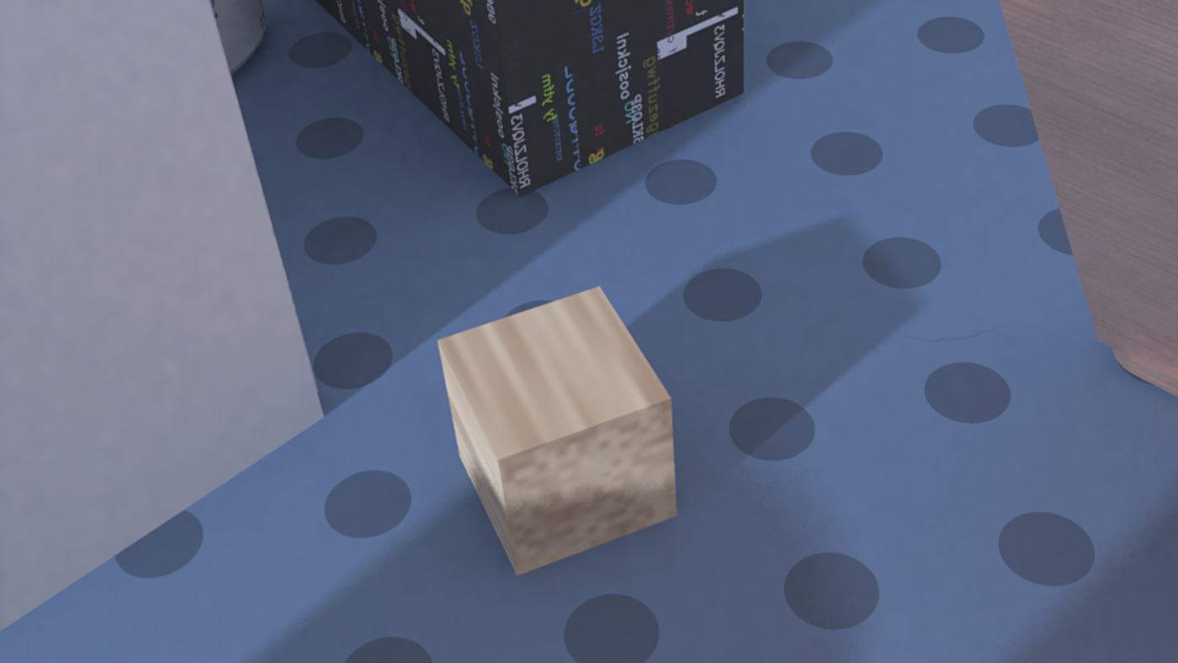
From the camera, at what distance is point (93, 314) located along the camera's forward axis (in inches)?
10.39

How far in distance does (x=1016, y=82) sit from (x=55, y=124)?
0.783 ft

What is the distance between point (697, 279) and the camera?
0.34 m

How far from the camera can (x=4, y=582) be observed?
0.28 meters

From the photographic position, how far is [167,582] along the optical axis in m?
0.29

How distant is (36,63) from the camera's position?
233 millimetres

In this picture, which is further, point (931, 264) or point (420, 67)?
point (420, 67)

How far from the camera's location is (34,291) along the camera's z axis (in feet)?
0.83

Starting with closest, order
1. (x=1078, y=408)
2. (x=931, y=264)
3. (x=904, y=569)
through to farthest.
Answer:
(x=904, y=569) → (x=1078, y=408) → (x=931, y=264)

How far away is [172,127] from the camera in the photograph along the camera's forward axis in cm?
25.6

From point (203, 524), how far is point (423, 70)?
136 millimetres

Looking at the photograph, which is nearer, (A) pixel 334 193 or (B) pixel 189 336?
(B) pixel 189 336

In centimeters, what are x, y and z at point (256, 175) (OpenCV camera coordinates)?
(-5.9, -2.8, 27.4)

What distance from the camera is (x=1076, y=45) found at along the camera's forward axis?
0.671ft

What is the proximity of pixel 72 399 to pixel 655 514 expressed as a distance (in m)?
0.11

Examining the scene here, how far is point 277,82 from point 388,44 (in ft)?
0.11

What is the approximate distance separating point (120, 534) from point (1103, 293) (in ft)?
0.62

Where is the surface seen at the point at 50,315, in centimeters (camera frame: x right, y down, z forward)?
(-9.0, -0.3, 25.8)

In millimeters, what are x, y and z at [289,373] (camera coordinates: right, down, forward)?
(-59, 8, 304)

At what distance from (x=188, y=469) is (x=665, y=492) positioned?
9.2 centimetres

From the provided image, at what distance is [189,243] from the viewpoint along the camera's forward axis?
27.1 centimetres

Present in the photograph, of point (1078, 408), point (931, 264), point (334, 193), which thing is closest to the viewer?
point (1078, 408)

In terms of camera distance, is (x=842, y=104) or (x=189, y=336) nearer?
(x=189, y=336)
